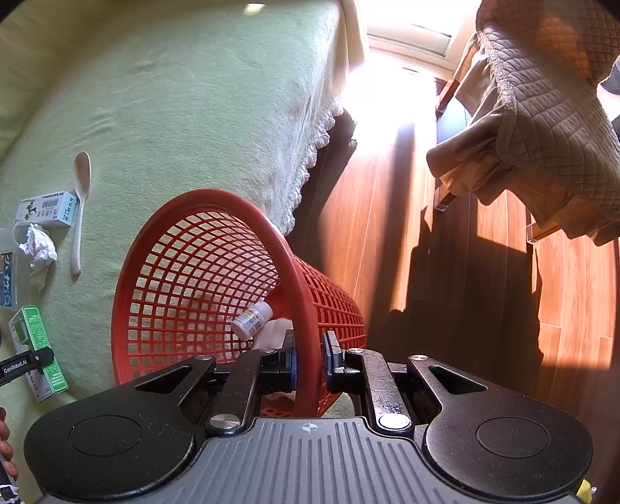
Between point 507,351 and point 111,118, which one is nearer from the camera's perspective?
point 111,118

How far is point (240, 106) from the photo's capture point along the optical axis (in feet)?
0.76

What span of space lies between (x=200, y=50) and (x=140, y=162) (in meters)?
0.16

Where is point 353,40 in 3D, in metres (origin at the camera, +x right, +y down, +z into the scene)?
(0.113, -0.514, 0.437)

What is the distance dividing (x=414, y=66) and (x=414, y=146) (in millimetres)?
471

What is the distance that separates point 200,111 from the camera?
230 mm

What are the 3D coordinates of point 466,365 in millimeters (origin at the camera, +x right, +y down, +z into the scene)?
(452, 228, 662)

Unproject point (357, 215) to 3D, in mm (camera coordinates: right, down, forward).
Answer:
(145, -170, 706)

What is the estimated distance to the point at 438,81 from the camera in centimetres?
82.5

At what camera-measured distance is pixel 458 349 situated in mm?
665

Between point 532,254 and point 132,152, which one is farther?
point 532,254

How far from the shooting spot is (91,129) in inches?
8.52

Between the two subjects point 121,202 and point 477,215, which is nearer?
point 121,202

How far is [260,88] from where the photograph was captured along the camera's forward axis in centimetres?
23.4

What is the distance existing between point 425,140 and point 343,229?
43.1 cm

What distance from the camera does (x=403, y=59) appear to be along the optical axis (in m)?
0.84

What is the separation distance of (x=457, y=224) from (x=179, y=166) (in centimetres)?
74.3

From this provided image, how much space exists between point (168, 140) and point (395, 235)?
1.973 ft

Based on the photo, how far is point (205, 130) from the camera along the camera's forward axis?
229 millimetres

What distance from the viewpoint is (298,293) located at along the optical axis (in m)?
0.10

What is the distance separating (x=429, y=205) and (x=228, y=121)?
65.3 cm
